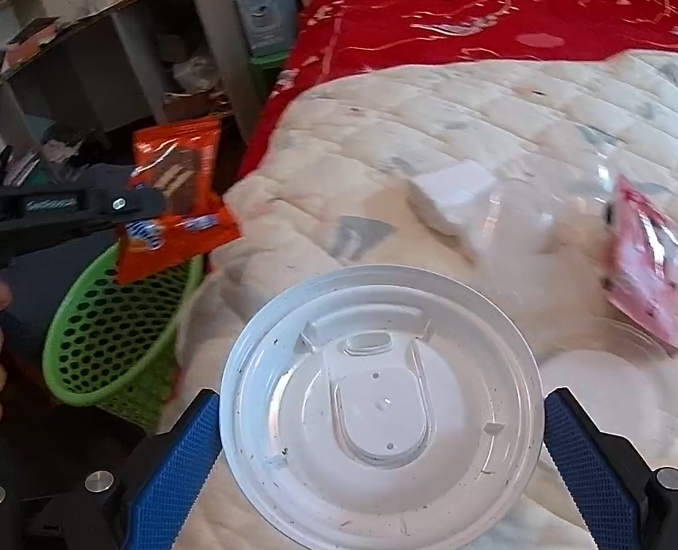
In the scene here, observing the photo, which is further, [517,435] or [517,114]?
[517,114]

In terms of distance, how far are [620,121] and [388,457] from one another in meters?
0.450

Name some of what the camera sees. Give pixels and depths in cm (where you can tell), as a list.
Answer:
- clear plastic lid [383,415]
- pink wrapper [646,272]: 20.6 cm
- white block [450,195]: 28.8 cm

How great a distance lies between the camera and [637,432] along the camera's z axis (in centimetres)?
16.5

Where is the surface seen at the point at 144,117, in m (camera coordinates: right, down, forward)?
(-1.105, -0.871, 2.074)

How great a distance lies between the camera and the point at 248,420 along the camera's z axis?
0.357 feet

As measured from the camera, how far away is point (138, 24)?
136.1cm

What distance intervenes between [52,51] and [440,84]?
2336 mm

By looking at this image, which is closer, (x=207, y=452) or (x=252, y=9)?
(x=207, y=452)

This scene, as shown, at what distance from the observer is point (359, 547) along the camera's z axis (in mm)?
89

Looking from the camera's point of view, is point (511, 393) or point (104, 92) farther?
point (104, 92)

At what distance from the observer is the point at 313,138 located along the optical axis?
1.460 feet

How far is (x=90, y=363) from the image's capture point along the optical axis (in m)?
0.528

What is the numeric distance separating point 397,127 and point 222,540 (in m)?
0.388

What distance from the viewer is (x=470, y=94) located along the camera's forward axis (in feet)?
1.468

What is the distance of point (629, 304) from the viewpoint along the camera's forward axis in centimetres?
19.4

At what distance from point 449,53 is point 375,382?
0.645 metres

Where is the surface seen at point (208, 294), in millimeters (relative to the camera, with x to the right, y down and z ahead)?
(-100, 15, 311)
